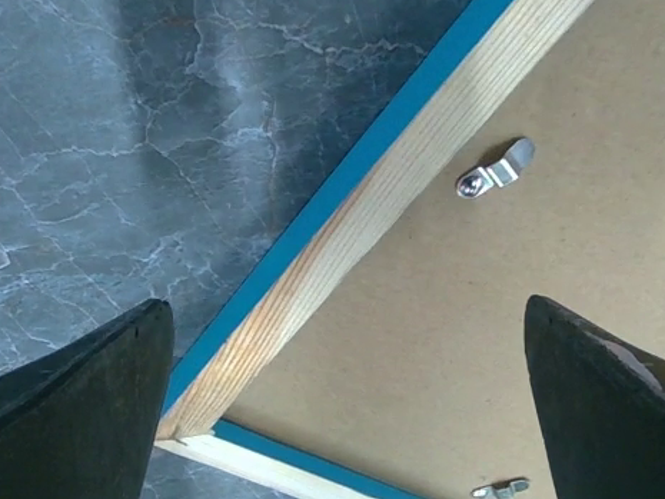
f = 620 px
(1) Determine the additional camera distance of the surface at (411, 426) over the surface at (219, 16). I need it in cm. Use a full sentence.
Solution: The depth of the surface at (411, 426) minus the depth of the surface at (219, 16) comes out to 8.6 centimetres.
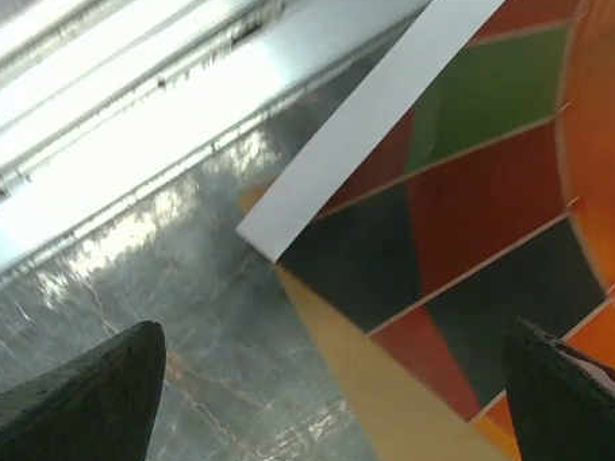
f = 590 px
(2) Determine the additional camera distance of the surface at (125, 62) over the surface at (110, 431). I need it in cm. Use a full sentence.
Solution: The depth of the surface at (125, 62) minus the depth of the surface at (110, 431) comes out to 8.8 centimetres.
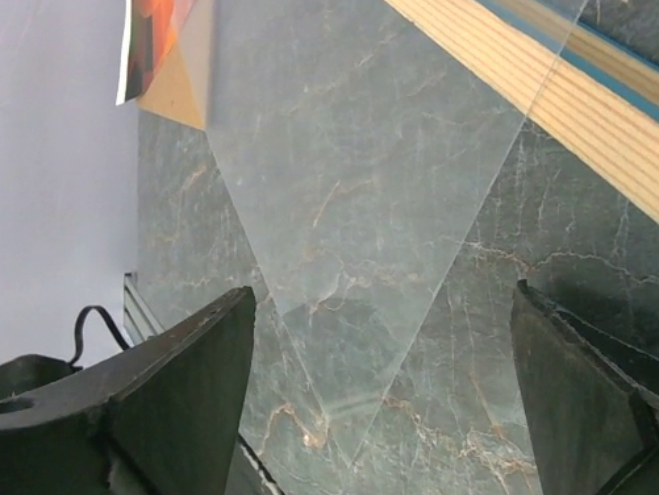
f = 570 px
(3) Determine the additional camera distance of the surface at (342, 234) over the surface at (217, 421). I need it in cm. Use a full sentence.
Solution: The depth of the surface at (342, 234) minus the depth of the surface at (217, 421) comes out to 12.6 centimetres.
